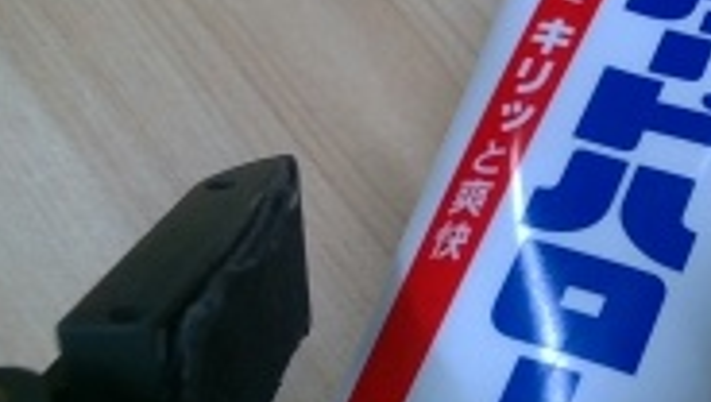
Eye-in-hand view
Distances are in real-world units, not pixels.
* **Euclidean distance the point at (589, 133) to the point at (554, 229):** 14 millimeters
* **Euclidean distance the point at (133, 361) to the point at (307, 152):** 71 millimeters
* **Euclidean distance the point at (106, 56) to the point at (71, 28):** 8 millimeters
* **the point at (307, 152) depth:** 134 millimeters
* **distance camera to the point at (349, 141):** 132 millimeters
